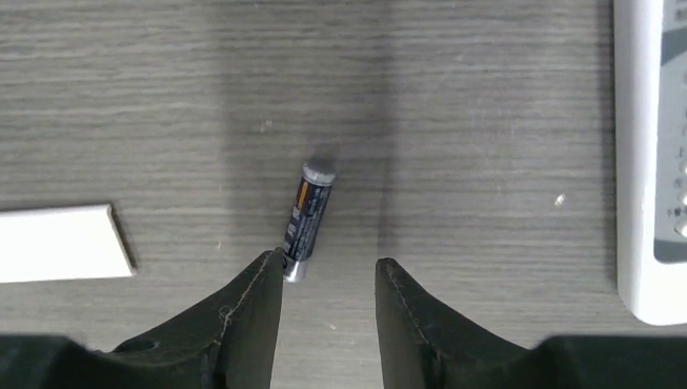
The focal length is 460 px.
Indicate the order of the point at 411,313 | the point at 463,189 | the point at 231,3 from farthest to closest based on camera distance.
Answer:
1. the point at 463,189
2. the point at 231,3
3. the point at 411,313

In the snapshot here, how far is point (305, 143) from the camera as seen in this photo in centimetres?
14.0

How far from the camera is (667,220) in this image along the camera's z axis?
0.127m

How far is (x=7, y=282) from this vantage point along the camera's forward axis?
172 millimetres

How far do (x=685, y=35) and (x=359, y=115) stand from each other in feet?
0.263

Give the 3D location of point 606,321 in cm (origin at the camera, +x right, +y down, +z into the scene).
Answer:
(9.5, 4.6, 16.3)

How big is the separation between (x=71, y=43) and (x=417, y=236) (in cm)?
12.0

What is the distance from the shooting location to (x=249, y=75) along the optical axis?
132 mm

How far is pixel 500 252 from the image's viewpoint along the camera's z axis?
153mm

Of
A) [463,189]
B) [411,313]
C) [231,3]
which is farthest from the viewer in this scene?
[463,189]

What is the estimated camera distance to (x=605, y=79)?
12.7cm

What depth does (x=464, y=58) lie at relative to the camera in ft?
0.414

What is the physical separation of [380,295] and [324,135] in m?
0.051

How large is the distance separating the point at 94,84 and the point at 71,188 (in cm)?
3.9

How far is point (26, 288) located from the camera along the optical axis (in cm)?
17.3

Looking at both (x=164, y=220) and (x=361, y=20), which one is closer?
(x=361, y=20)

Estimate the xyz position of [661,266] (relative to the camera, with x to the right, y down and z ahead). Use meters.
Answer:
(0.094, 0.021, 0.134)

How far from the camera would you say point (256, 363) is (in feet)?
0.338

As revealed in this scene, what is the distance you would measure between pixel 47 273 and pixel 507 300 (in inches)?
6.69

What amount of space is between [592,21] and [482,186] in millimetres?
53

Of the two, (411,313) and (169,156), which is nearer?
(411,313)

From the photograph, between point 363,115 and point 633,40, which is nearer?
point 633,40

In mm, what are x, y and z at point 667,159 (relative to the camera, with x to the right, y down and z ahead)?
(84, -9, 119)
